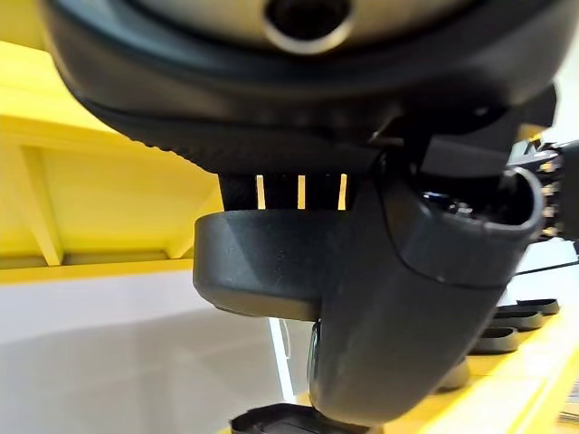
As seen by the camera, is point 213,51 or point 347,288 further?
point 347,288

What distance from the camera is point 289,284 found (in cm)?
8.4

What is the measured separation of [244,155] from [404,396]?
0.080 metres

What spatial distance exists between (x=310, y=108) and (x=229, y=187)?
0.061 metres

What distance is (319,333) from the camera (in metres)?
0.084

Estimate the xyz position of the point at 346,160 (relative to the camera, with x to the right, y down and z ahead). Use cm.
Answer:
(1.1, -1.6, 6.6)

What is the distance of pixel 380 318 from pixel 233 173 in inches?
2.35

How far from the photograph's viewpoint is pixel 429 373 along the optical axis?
0.235 ft

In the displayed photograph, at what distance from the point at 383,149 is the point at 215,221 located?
0.199 ft

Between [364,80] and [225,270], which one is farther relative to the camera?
[225,270]

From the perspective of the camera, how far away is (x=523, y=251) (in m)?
0.058

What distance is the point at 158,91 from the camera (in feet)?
0.174

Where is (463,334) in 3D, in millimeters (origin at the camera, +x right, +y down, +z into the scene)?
(38, 25, 65)

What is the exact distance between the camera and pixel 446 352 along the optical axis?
0.067m

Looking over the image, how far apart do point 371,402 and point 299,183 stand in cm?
7.9

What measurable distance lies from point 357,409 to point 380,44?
9.7cm

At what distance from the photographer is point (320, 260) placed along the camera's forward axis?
8.3 cm

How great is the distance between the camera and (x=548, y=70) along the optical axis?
4.9 cm

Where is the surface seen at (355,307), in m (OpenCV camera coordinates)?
(0.013, 0.020, 0.069)

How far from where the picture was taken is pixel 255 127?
5.7cm
